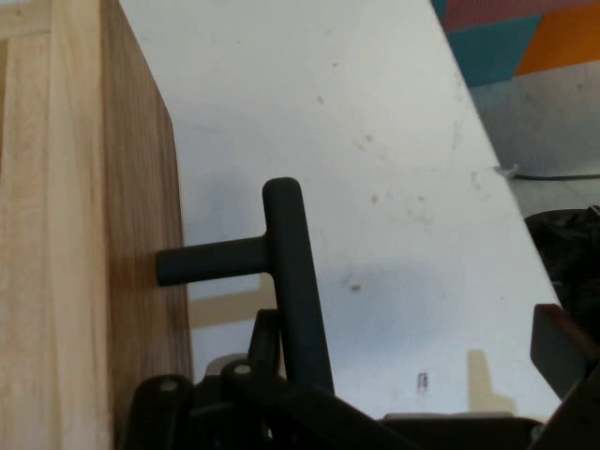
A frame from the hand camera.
Estimate, in the real 3D scene, the distance from the handle @ <295, 300> to the spot at pixel <581, 129>. Round it. Answer: 93 cm
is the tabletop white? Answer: Yes, with some marks on it
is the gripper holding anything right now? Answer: It doesn't look like it's gripping anything, though one finger is right by the black bar.
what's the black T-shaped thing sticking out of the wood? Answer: A drawer or cabinet handle
Can you tell me whether the handle @ <295, 300> or the spot at pixel <152, 56> is closer to the camera? Answer: the handle @ <295, 300>
